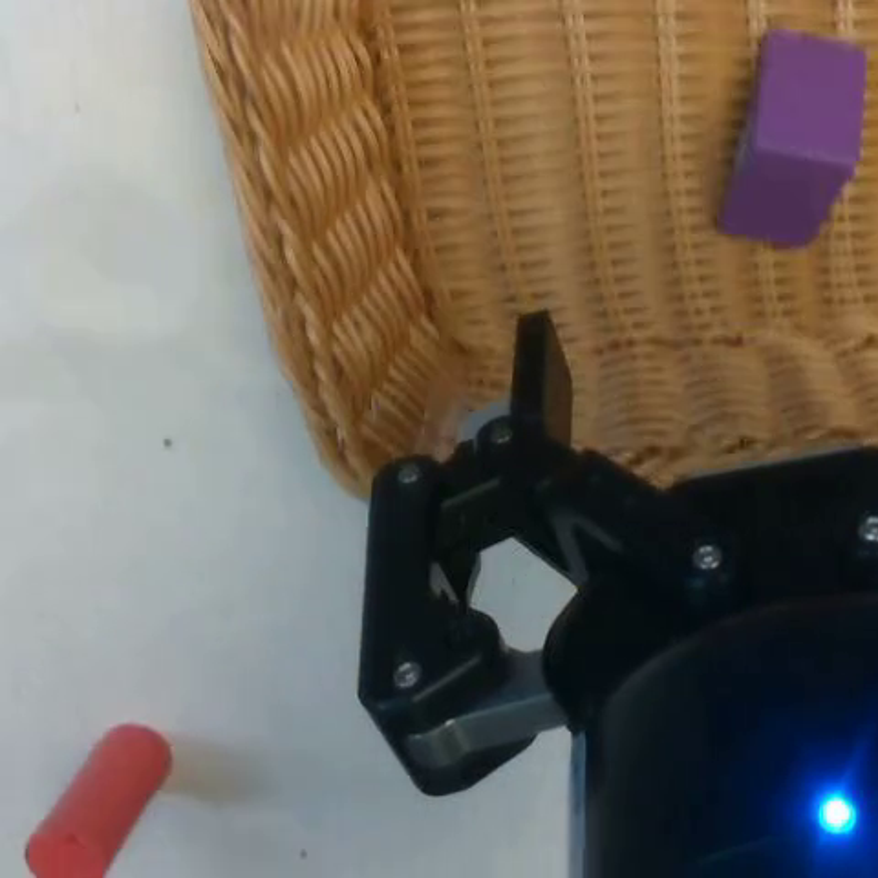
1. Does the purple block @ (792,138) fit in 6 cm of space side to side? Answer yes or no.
Yes.
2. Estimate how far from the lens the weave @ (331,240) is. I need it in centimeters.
Approx. 30.4 cm.
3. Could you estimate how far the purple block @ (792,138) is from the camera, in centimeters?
Approx. 30.1 cm.
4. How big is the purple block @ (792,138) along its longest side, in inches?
Approx. 2.3 in.
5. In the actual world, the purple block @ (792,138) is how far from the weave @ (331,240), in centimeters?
Approx. 12.8 cm.
